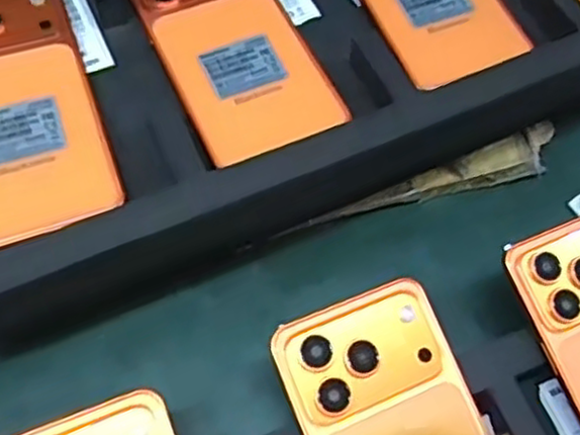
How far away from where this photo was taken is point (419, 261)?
408mm

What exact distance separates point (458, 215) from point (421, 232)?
0.99 inches

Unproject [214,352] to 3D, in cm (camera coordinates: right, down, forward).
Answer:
(-3.7, 6.9, 37.4)

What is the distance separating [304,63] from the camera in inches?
15.33

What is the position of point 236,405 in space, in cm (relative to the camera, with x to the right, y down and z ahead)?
(-2.5, 9.2, 35.7)

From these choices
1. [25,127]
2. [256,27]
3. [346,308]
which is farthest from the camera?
[256,27]

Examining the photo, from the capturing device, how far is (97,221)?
1.125 feet

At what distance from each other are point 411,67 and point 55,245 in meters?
0.203

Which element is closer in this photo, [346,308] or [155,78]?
[346,308]

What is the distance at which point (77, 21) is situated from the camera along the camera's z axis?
41.6cm

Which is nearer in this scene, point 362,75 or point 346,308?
point 346,308

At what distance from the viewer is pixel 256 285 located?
1.284 feet

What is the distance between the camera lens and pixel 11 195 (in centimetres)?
34.7

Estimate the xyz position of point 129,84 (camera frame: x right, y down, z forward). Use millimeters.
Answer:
(-84, -71, 391)

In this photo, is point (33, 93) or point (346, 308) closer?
point (346, 308)

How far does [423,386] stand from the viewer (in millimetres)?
320

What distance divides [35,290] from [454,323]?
0.706 ft

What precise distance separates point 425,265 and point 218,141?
5.48 inches

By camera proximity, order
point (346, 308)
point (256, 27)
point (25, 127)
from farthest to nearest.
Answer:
point (256, 27) > point (25, 127) > point (346, 308)

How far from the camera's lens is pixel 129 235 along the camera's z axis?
1.111 feet

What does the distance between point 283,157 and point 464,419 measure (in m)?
0.155

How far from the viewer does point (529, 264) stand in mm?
343

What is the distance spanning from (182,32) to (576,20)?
219mm
